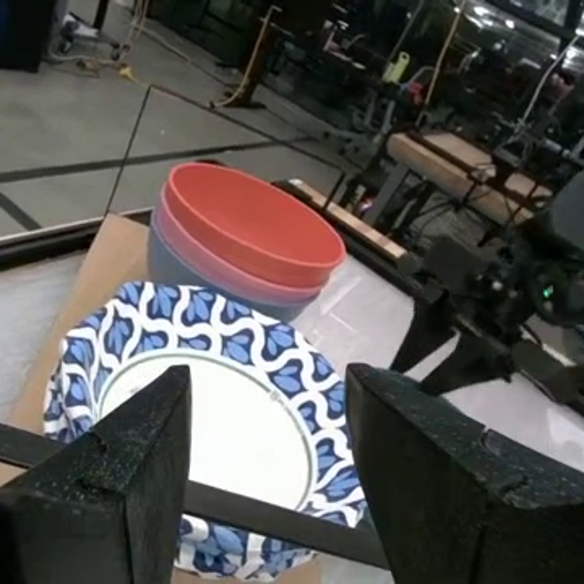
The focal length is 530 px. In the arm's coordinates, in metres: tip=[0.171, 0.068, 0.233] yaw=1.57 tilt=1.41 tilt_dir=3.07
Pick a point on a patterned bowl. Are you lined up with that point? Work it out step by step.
Patterned bowl: pixel (271, 455)
Where the gripper would land if lowered straight down: below the picture
Gap right in the picture ≈ 0.090 m
Gap up in the picture ≈ 0.143 m
Picture right, in the arm's axes = (cos(yaw), sin(yaw)) = (cos(1.57), sin(1.57)) = (0.001, 1.000)
Picture up, in the arm's axes = (-sin(yaw), cos(yaw)) = (-1.000, 0.001)
Move = gap right * picture right + gap up * picture up = 0.090 * (0.001, 1.000) + 0.143 * (-1.000, 0.001) = (-0.143, 0.090) m
Goal = tip + move = (0.171, 0.068) + (-0.143, 0.090) = (0.028, 0.158) m
Distance to move = sqrt((-0.143)^2 + 0.090^2) = 0.169 m
Lined up (within 0.02 m)? 0.169 >= 0.02, so no
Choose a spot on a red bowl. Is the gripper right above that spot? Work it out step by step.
Red bowl: pixel (253, 226)
Where the gripper would land if lowered straight down: below the picture
Gap right in the picture ≈ 0.058 m
Gap up in the picture ≈ 0.343 m
Picture right, in the arm's axes = (cos(yaw), sin(yaw)) = (cos(1.57), sin(1.57)) = (0.001, 1.000)
Picture up, in the arm's axes = (-sin(yaw), cos(yaw)) = (-1.000, 0.001)
Move = gap right * picture right + gap up * picture up = 0.058 * (0.001, 1.000) + 0.343 * (-1.000, 0.001) = (-0.343, 0.058) m
Goal = tip + move = (0.171, 0.068) + (-0.343, 0.058) = (-0.172, 0.126) m
Distance to move = sqrt((-0.343)^2 + 0.058^2) = 0.348 m
Lined up (within 0.02 m)? 0.348 >= 0.02, so no
